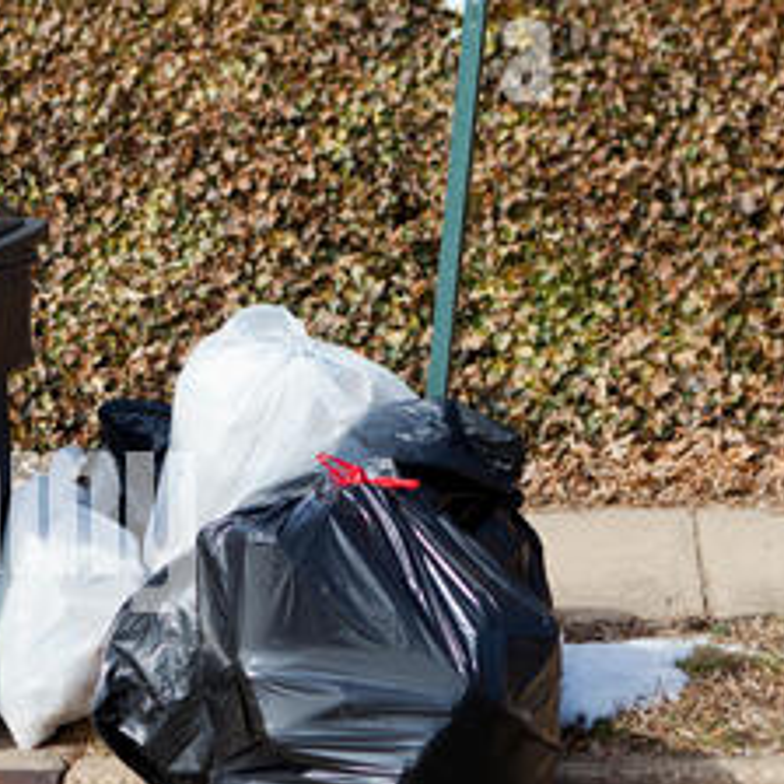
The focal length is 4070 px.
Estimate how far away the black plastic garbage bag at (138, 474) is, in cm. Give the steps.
Endpoints: (139, 397), (139, 535)
Actual size ≈ 35.3 cm
Size in the image = 535 - 397 = 138 px
Distance = focal length · actual size / size in the image = 4070 · 35.3 / 138 = 1041.1 cm
